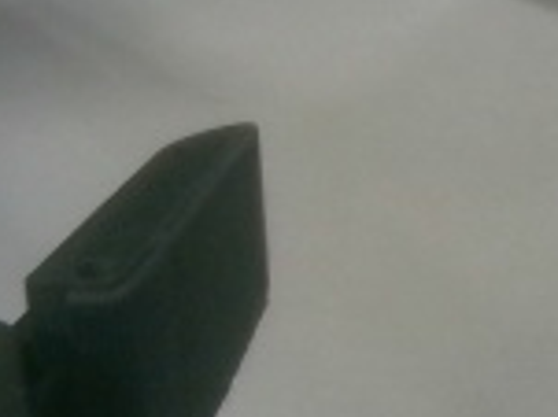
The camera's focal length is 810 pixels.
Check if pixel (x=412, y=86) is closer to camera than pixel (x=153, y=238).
No

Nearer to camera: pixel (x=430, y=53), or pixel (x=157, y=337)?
Pixel (x=157, y=337) is closer.

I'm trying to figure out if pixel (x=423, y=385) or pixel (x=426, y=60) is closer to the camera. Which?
Pixel (x=423, y=385) is in front.

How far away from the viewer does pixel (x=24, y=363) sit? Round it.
Somewhere near 7 centimeters.

